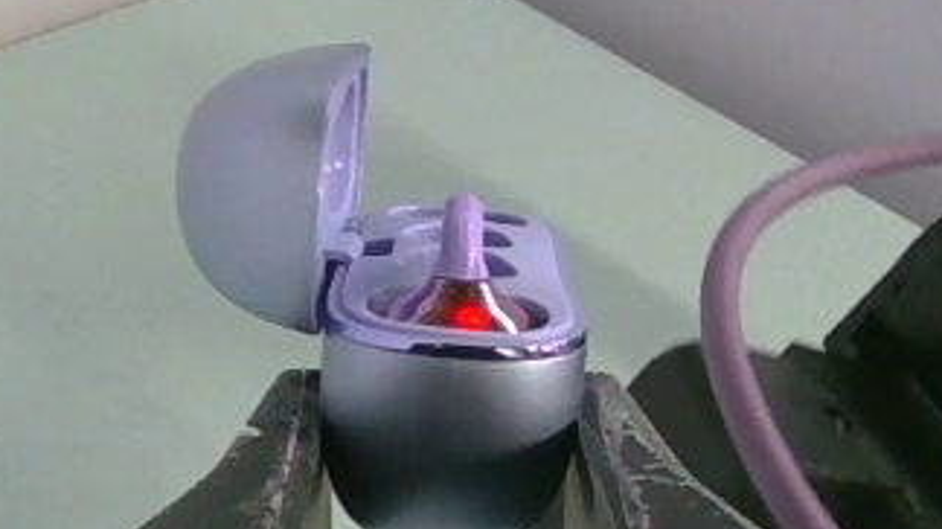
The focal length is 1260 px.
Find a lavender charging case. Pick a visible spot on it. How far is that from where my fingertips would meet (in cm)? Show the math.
Where the fingertips would meet: at (463, 400), depth ~ 14.9 cm
Lavender charging case: at (446, 399), depth ~ 12.0 cm
Forward = object depth - fingertip depth = 12.0 - 14.9 = -2.9 cm
Right of the fingertips ~ -0.1 cm
Down from the fingertips ~ -0.4 cm
Distance = sqrt(forward**2 + right**2 + down**2) = sqrt((-2.9)**2 + (-0.1)**2 + (-0.4)**2) = 2.9 cm
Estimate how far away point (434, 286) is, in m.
0.12
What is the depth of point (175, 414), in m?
0.58
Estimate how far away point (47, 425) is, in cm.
56.0
